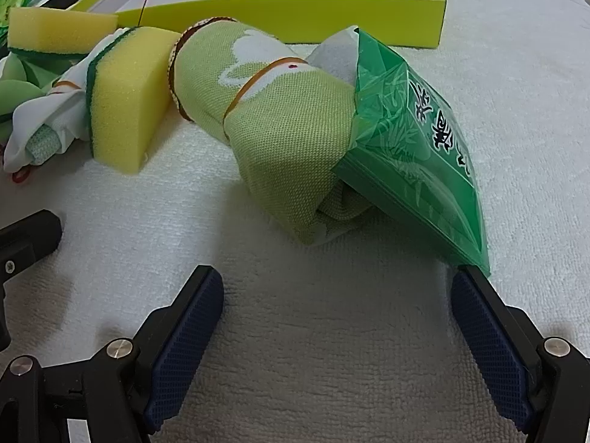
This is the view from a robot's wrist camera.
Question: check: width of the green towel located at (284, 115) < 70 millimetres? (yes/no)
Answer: Yes.

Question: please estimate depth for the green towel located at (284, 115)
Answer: 119 millimetres.

